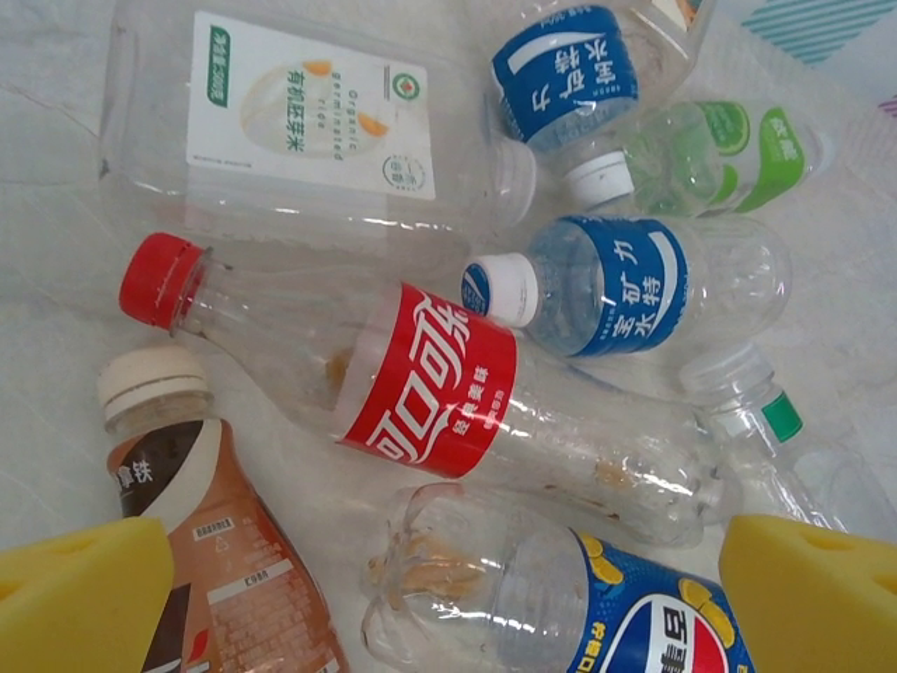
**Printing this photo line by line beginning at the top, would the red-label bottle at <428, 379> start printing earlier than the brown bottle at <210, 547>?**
yes

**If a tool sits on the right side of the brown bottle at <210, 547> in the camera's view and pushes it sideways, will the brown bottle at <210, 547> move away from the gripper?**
yes

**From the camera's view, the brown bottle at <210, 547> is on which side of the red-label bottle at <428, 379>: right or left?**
left

